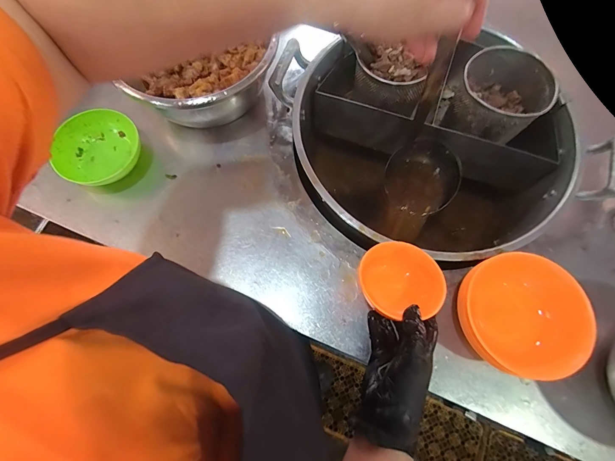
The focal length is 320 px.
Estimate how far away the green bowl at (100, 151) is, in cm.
51.5
